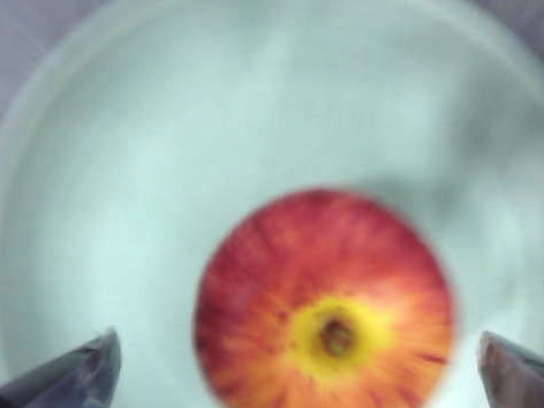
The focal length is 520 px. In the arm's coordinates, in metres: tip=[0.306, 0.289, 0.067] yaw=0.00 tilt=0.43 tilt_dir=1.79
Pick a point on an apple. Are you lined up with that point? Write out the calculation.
Apple: pixel (324, 323)
Going straight down, the gripper lands at: (302, 346)
Error right in the image: about 0.006 m
Error up in the image: about 0.007 m
Image right, in the arm's axes = (cos(yaw), sin(yaw)) = (cos(0.00), sin(0.00)) = (1.000, 0.000)
Image up, in the arm's axes = (-sin(yaw), cos(yaw)) = (0.000, 1.000)
Move = error right * image right + error up * image up = 0.006 * (1.000, 0.000) + 0.007 * (0.000, 1.000) = (0.006, 0.007) m
New position = tip + move = (0.306, 0.289) + (0.006, 0.007) = (0.312, 0.296) m
Distance to move = sqrt(0.006^2 + 0.007^2) = 0.009 m
Lined up (within 0.02 m)? 0.009 < 0.02, so yes
